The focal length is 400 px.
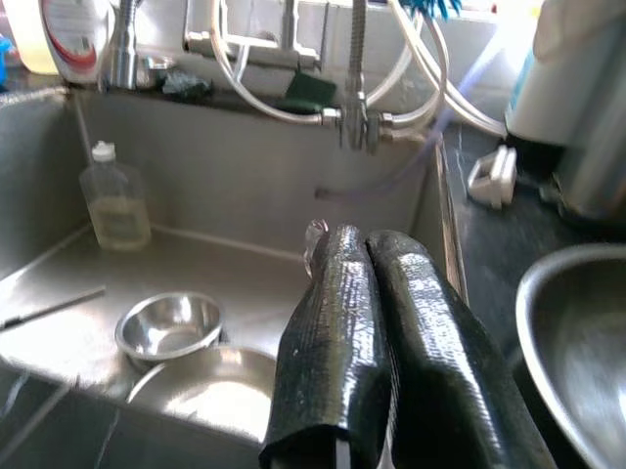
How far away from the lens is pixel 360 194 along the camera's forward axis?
536mm

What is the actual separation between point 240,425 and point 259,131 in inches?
14.04

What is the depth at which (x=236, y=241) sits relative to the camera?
0.633m

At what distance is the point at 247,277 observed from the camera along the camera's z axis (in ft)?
1.887

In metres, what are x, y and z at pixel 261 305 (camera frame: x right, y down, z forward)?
(-0.069, 0.103, 0.530)

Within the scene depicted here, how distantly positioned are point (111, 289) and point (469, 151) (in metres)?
0.489

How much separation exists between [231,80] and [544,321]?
443 millimetres

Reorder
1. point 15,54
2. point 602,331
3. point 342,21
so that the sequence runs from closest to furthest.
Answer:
1. point 602,331
2. point 342,21
3. point 15,54

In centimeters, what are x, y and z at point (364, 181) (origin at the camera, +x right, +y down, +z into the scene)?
(6.9, -6.4, 52.4)

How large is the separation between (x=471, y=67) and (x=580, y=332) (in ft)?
1.246

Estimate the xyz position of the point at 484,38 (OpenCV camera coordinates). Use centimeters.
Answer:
(20.2, -22.3, 45.8)

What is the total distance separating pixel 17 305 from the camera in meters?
0.500

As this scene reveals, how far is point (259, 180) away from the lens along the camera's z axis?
1.862 feet

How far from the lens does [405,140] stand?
0.481 meters

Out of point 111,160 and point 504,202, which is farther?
point 111,160

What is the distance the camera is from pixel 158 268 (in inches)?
22.83

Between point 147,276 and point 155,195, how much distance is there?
0.446 feet

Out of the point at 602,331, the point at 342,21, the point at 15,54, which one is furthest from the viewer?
the point at 15,54

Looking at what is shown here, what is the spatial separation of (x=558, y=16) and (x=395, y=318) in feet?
1.224

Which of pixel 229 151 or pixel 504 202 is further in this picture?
pixel 229 151

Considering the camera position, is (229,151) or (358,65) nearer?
(358,65)

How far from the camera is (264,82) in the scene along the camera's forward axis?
0.538 meters

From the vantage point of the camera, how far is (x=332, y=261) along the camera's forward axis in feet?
0.239
